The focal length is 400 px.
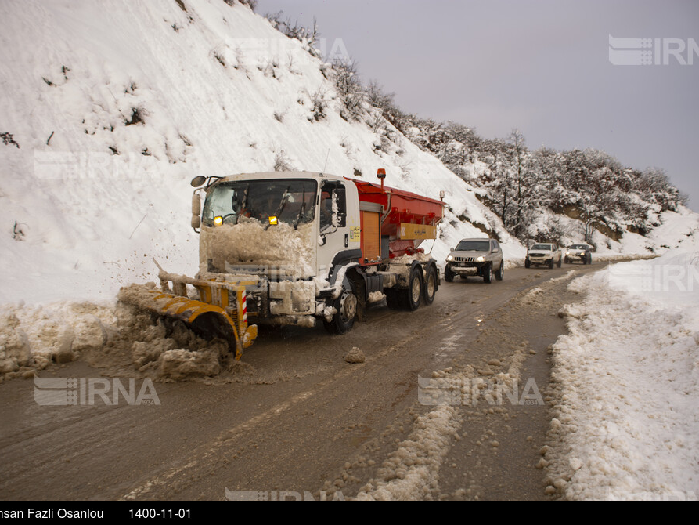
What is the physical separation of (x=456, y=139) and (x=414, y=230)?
41.2 metres

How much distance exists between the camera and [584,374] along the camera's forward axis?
4985 mm

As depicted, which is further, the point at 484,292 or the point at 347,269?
the point at 484,292

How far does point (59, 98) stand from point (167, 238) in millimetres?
5927

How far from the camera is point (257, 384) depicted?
498 centimetres

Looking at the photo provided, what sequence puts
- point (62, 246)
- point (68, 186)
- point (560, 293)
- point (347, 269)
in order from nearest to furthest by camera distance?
point (347, 269) → point (62, 246) → point (68, 186) → point (560, 293)

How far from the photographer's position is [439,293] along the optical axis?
13924 mm

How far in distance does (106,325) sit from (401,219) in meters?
6.89

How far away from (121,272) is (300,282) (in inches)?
212

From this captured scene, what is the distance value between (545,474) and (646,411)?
4.72ft

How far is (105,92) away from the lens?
13.8 metres

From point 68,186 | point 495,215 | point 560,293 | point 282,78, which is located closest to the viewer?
point 68,186

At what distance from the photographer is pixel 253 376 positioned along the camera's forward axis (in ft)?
17.1

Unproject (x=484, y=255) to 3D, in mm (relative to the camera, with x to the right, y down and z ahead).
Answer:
(5579, -275, 16689)

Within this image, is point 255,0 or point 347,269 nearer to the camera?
point 347,269

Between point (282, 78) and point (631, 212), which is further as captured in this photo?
point (631, 212)

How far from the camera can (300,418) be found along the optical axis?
4.06 meters

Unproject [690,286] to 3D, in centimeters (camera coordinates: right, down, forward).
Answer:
(750, 52, 886)

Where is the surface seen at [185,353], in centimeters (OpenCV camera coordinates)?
(-211, 117, 519)

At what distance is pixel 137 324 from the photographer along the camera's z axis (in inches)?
258

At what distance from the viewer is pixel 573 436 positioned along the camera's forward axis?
137 inches

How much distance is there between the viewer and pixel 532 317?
9232 mm

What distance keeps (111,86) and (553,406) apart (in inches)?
646
